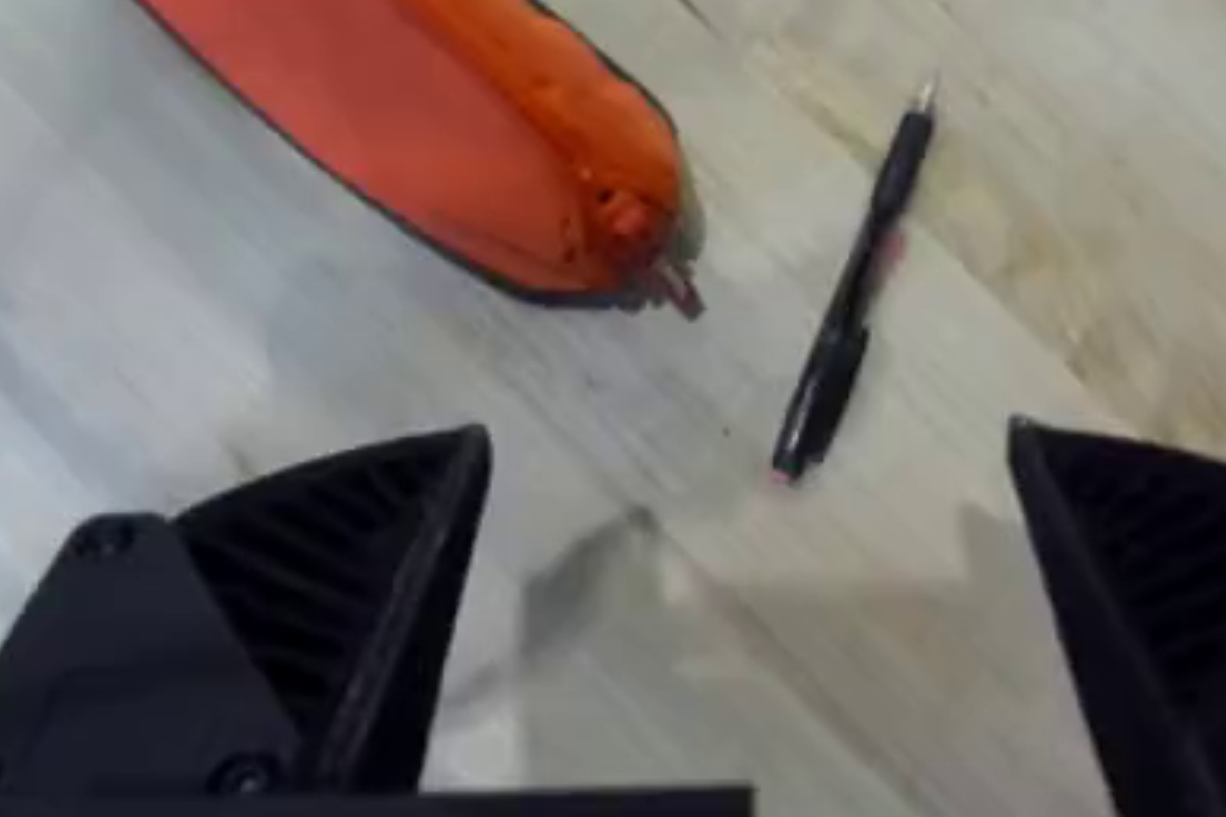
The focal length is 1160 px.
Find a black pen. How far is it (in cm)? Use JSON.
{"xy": [850, 289], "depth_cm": 37.4}
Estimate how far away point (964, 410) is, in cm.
37.7
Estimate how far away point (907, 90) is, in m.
0.393
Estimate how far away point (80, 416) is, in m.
0.367
